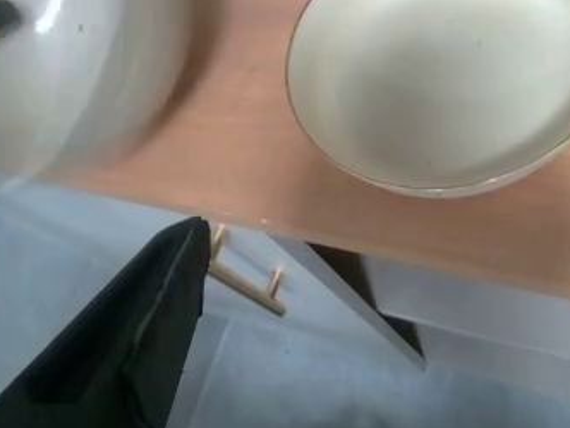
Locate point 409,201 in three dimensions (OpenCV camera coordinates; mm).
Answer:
(58, -6, 256)

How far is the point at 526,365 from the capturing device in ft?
2.522

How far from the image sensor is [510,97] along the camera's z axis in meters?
0.258

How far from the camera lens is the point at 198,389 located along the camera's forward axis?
1100 millimetres

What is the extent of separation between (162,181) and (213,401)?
86.4 centimetres

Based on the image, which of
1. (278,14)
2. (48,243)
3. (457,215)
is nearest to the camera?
(457,215)

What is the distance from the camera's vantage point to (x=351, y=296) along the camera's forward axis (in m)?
0.548

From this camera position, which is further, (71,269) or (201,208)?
(71,269)

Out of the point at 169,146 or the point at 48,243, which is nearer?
the point at 169,146

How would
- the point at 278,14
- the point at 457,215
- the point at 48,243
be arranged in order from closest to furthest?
the point at 457,215, the point at 278,14, the point at 48,243

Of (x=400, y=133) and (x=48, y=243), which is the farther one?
(x=48, y=243)

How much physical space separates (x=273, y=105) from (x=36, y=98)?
0.399ft

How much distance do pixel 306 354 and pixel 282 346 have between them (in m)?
0.051

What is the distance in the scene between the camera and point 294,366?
3.411 ft

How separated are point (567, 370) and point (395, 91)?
2.071ft

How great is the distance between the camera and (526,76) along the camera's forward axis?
0.839ft

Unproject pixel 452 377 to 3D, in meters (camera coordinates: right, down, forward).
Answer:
(0.282, 0.275, 0.900)

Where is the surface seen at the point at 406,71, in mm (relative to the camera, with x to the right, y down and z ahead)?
(64, -74, 291)

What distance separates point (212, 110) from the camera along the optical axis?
13.10 inches

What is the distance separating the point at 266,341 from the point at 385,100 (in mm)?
852

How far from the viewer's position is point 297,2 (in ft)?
1.161

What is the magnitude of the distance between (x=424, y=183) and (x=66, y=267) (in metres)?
0.602

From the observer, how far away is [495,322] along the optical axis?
0.566 m
